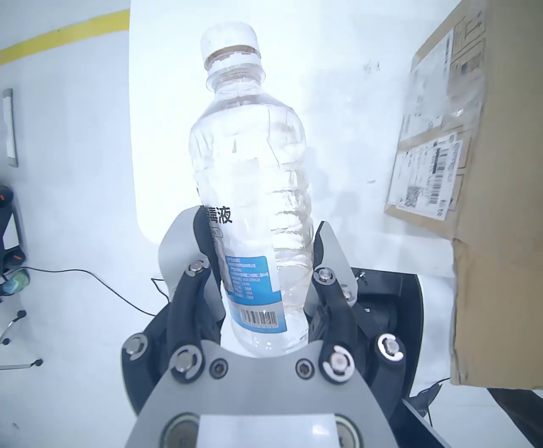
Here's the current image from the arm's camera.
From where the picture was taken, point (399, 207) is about 11.4 in away.
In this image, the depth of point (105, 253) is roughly 45.7 in.
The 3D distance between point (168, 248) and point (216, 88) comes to 3.2 in.
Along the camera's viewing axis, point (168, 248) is 3.8 in out.
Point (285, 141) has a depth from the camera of 3.7 in.
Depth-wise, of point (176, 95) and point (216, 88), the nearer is point (216, 88).
